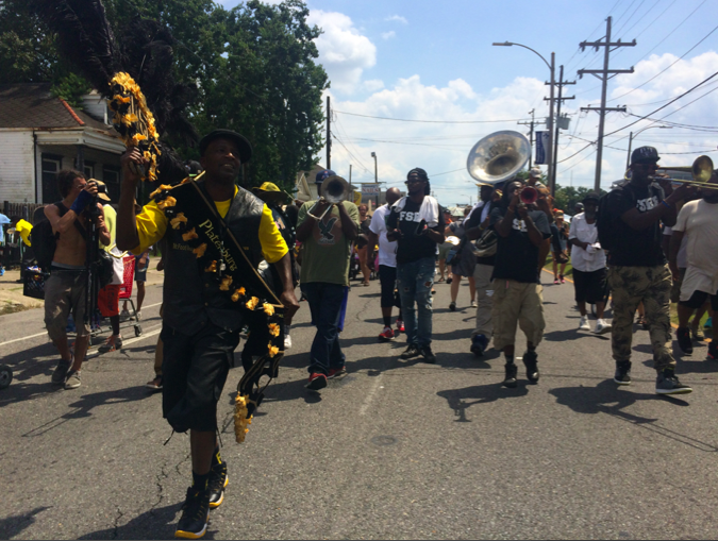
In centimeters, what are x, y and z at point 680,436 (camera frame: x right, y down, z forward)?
(234, 121, 420)

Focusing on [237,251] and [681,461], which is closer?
[237,251]

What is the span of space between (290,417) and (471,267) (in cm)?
620

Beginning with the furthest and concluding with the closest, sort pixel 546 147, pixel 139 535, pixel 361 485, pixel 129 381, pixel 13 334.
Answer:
pixel 546 147, pixel 13 334, pixel 129 381, pixel 361 485, pixel 139 535

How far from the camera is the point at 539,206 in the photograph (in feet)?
18.4

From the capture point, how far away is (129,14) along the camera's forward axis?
2944 cm

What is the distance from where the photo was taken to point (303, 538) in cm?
282

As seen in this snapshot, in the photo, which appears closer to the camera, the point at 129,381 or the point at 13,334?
the point at 129,381

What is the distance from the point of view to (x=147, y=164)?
9.24 feet

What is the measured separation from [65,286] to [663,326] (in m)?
5.64

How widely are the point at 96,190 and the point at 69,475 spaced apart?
2.74 metres

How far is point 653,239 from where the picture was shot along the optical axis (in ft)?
17.8

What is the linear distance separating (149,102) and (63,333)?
7.69 ft

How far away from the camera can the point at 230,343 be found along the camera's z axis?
3043 millimetres

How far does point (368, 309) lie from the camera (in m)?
10.8

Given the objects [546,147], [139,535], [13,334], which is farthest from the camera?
[546,147]

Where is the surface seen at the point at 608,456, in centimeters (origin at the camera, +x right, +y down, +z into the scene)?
(166, 123, 383)

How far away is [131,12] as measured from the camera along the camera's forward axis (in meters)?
29.1

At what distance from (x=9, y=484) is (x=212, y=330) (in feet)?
5.69

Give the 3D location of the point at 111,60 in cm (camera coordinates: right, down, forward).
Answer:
(-173, -147, 402)

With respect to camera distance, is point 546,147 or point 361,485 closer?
point 361,485

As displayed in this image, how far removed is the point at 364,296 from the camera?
13.0m

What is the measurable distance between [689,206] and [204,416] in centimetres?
584
